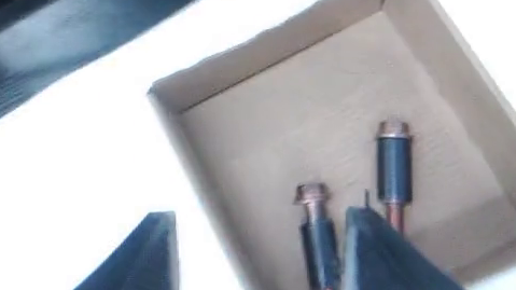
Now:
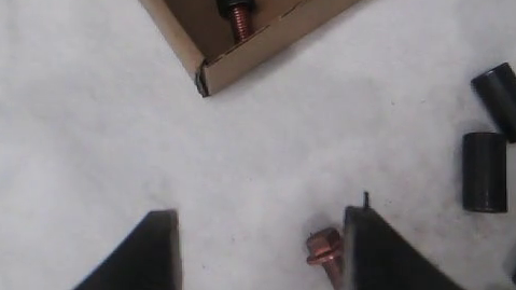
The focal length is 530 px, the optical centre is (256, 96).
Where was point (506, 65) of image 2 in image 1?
out of view
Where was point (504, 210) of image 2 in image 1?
out of view
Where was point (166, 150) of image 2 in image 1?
out of view
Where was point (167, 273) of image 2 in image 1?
on the gripper
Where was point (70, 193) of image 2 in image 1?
out of view
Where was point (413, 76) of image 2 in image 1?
out of view
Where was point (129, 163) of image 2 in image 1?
out of view
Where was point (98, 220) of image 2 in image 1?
out of view
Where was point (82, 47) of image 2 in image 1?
out of view
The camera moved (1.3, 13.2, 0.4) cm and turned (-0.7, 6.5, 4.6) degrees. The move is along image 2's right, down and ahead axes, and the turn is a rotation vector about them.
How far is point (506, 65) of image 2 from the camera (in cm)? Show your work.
In image 1: out of view, so can't triangulate
Depth: about 24.5 cm
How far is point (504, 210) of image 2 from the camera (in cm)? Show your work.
In image 1: out of view, so can't triangulate
Depth: about 23.2 cm
